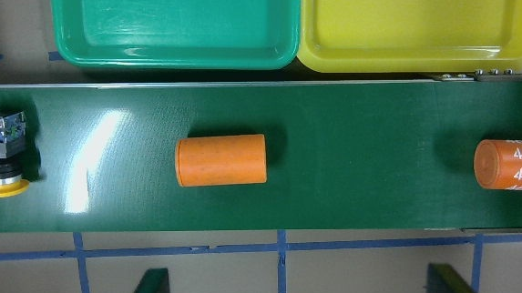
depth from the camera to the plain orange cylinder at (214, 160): 15.2 in.
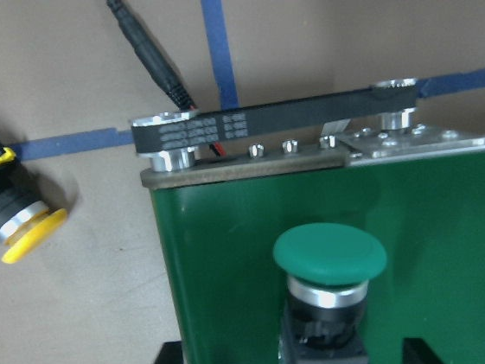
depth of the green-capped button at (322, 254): 5.7 in.
